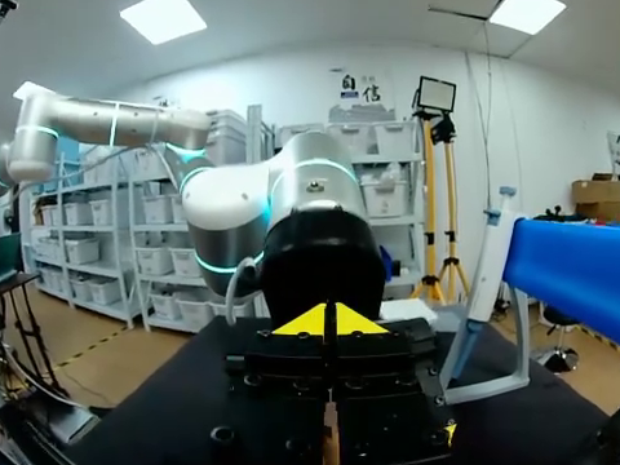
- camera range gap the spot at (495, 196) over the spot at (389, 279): 0.38m
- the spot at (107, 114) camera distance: 0.42m
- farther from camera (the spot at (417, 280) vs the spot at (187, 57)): the spot at (187, 57)
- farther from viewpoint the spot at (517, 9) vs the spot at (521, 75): the spot at (521, 75)
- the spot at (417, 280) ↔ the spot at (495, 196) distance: 1.25m
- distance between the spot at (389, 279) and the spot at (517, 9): 2.45m
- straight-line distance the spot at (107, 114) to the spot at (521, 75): 3.48m
